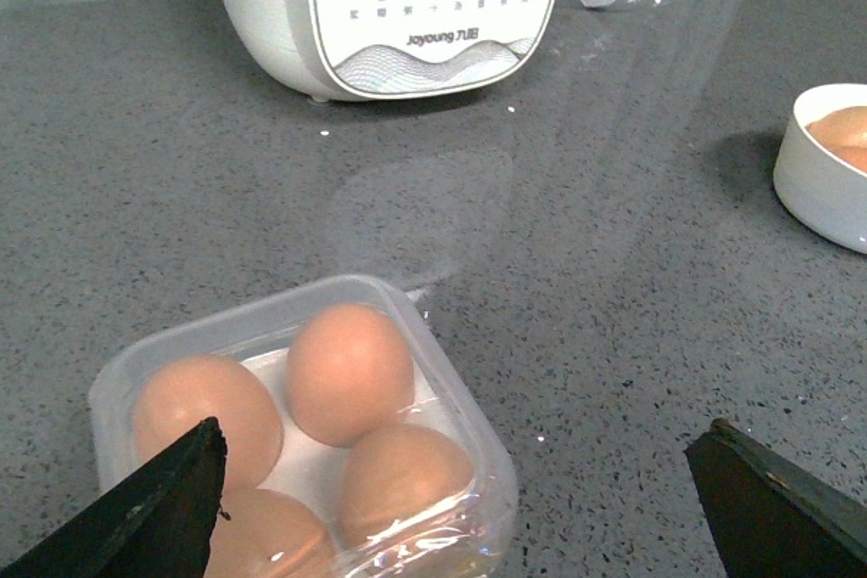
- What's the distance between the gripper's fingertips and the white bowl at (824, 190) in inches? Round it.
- Approx. 12 inches.
